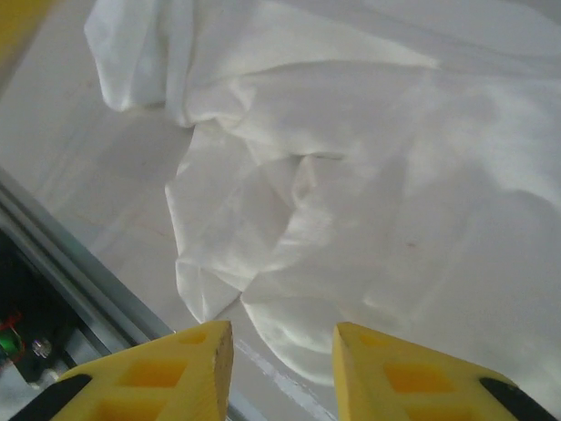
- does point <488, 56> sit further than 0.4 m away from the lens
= No.
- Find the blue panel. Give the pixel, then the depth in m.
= Not in frame.
